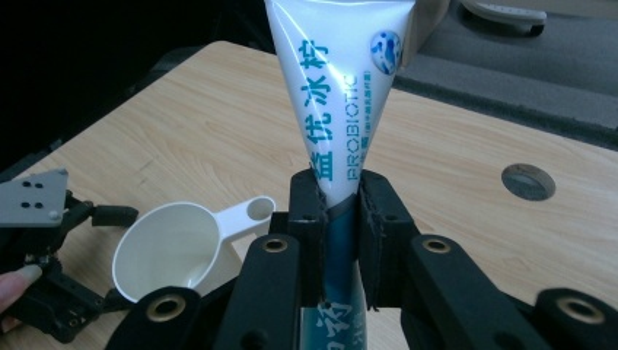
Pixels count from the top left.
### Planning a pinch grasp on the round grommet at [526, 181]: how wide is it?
Around 49 millimetres

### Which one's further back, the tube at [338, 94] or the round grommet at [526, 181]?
The round grommet

